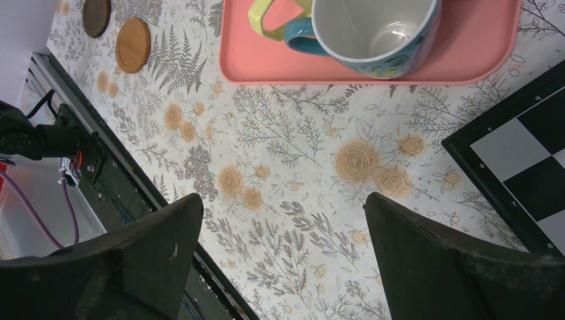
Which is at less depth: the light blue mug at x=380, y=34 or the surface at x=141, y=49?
light blue mug at x=380, y=34
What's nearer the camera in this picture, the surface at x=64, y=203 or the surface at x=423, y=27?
surface at x=423, y=27
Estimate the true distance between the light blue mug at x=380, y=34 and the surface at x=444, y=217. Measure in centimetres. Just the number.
18.1
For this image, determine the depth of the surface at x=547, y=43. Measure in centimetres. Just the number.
22.1
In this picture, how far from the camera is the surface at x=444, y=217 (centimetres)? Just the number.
25.9
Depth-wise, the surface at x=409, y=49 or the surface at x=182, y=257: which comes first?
surface at x=182, y=257
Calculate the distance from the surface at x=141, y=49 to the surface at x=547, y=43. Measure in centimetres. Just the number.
50.9
